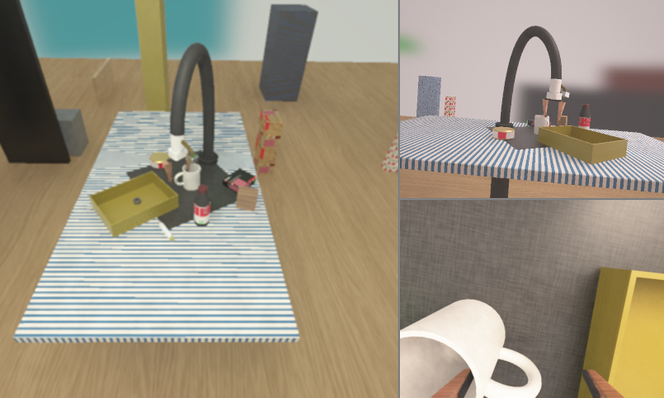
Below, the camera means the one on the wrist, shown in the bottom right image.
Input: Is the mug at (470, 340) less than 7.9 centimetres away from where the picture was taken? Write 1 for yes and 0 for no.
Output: 0
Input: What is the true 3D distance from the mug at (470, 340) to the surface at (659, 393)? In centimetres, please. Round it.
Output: About 19 centimetres
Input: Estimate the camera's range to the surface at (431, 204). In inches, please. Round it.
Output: About 6 inches
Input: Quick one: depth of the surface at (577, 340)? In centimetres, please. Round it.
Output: About 18 centimetres
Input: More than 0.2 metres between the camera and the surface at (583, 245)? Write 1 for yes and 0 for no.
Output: 0
